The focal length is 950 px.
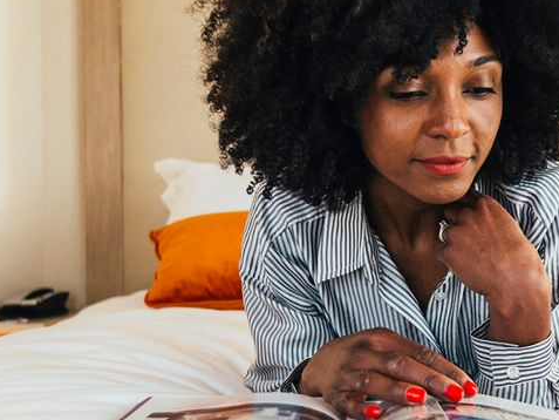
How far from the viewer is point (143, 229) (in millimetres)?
3088

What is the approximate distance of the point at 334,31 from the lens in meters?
1.25

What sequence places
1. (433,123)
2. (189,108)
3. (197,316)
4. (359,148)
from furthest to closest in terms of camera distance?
1. (189,108)
2. (197,316)
3. (359,148)
4. (433,123)

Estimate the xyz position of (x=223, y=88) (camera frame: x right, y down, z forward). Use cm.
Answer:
(-8, -18, 140)

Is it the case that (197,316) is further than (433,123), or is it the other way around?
(197,316)

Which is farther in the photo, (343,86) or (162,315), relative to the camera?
(162,315)

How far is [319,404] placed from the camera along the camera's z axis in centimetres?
102

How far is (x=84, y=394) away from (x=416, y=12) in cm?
61

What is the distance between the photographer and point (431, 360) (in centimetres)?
107

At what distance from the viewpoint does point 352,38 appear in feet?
4.02

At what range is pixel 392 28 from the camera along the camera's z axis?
1159 millimetres

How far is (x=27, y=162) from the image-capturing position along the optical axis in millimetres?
3117

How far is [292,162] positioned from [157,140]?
176cm

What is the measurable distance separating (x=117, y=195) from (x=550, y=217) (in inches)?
78.9

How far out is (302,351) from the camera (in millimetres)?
1307

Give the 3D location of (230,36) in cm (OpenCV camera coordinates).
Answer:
(-7, -25, 139)

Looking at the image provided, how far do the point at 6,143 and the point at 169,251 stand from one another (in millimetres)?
915

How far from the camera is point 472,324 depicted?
4.23 ft

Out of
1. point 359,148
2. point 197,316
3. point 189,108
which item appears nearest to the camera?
point 359,148

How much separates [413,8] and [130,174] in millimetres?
2028

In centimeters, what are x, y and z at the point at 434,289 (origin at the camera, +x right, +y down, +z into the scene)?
(22, 11, 133)

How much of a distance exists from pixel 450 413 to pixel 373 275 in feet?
1.37

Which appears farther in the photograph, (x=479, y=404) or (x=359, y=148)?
(x=359, y=148)
